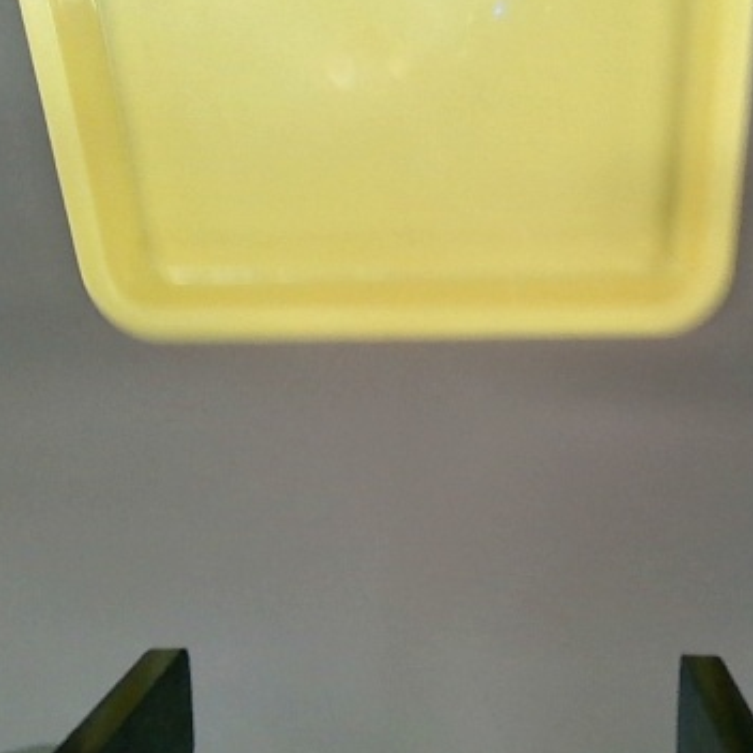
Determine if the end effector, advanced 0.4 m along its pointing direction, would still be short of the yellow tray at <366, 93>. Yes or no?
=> No
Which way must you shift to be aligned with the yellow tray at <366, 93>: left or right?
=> left
